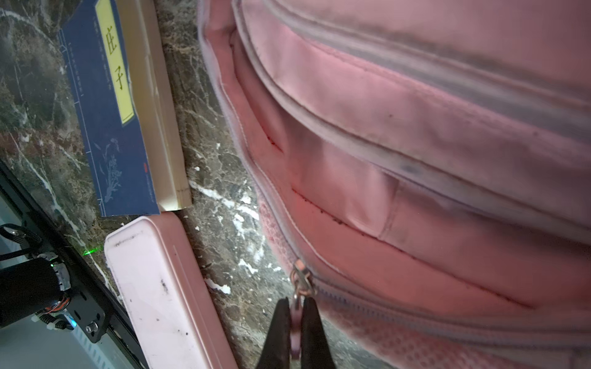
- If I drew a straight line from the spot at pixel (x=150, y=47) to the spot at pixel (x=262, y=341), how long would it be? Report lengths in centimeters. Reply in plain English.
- Straight-line distance, the spot at pixel (x=150, y=47) to the spot at pixel (x=262, y=341): 25.9 cm.
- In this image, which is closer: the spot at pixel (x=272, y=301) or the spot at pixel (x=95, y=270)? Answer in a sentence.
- Of the two, the spot at pixel (x=272, y=301) and the spot at pixel (x=95, y=270), the one nearest the camera is the spot at pixel (x=272, y=301).
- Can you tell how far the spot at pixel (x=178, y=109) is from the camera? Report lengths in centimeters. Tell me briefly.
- The depth of the spot at pixel (x=178, y=109) is 18.7 cm.
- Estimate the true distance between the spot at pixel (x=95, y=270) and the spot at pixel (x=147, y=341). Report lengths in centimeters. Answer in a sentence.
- Between the spot at pixel (x=95, y=270) and the spot at pixel (x=147, y=341), the distance is 14.7 cm.
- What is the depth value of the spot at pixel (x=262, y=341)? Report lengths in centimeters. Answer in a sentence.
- The z-distance from the camera to the spot at pixel (x=262, y=341) is 19.1 cm.
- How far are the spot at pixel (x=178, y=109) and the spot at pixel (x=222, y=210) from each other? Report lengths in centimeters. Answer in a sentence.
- The distance from the spot at pixel (x=178, y=109) to the spot at pixel (x=222, y=210) is 9.4 cm.
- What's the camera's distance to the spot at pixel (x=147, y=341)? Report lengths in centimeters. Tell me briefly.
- The depth of the spot at pixel (x=147, y=341) is 20.4 cm.
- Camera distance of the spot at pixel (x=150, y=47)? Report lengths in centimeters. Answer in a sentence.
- From the lens, the spot at pixel (x=150, y=47) is about 17.1 cm away.
